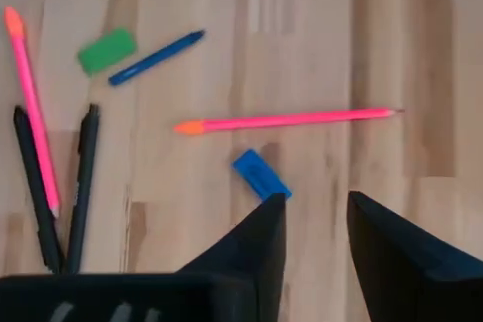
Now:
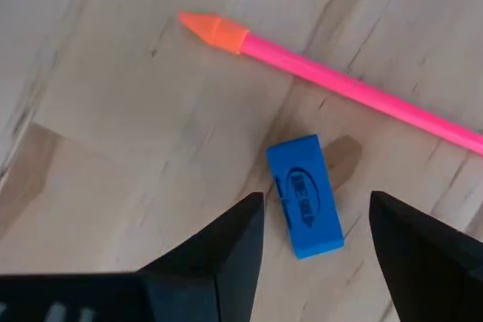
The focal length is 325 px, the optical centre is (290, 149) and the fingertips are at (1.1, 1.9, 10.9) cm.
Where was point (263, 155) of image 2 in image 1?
[232, 168]
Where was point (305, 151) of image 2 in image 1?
[251, 158]
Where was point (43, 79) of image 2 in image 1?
[130, 182]
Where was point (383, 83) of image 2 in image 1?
[273, 110]
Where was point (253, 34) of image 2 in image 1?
[206, 120]
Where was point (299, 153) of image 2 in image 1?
[249, 160]
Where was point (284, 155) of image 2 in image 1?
[239, 161]
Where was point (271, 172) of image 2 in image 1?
[240, 174]
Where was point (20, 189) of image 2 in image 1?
[137, 235]
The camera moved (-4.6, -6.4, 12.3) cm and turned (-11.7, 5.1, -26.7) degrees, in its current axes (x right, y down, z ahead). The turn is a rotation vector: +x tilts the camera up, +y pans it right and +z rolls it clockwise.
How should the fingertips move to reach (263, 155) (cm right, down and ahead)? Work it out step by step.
In image 1: (232, 168)
Lens distortion: small
Corrected for the turn = (232, 168) rotated by (11.7, -5.1, 26.7) degrees = (214, 67)
Disparity in y = 67 - 155 = -88 px
Pixels from centre = 67 - 149 = -82 px
Depth = (focal length * move down - pixels from centre * move ahead) / disparity = (325 * (-6.4) - (-82) * 12.3) / (-88) = (-2080 - (-1008.6)) / (-88) = -1071.4 / (-88) = 12.2 cm
Right of the camera = (x - centre x) * depth / focal length = (263 - 290) * 12.2 / 325 = -1.0 cm
Down from the camera = (y - centre y) * depth / focal length = (155 - 149) * 12.2 / 325 = 0.2 cm
From the fingertips = (right, down, depth) - fingertips = (-1.0, 0.2, 12.2) - (1.1, 1.9, 10.9) = (-2.1, -1.7, 1.3) cm
Between the fingers? no
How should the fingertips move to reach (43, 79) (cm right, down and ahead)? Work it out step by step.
In image 1: (130, 182)
Lens distortion: small
Corrected for the turn = (130, 182) rotated by (11.7, -5.1, 26.7) degrees = (107, 29)
Disparity in x = 107 - 43 = 64 px
Pixels from centre = 107 - 290 = -183 px
Depth = (focal length * move right - pixels from centre * move ahead) / disparity = (325 * (-4.6) - (-183) * 12.3) / 64 = (-1495 - (-2250.9)) / 64 = 755.9 / 64 = 11.8 cm
Right of the camera ~ -9.1 cm
Down from the camera ~ -2.6 cm
From the fingertips = (right, down, depth) - fingertips = (-9.1, -2.6, 11.8) - (1.1, 1.9, 10.9) = (-10.2, -4.5, 0.9) cm
Between the fingers? no
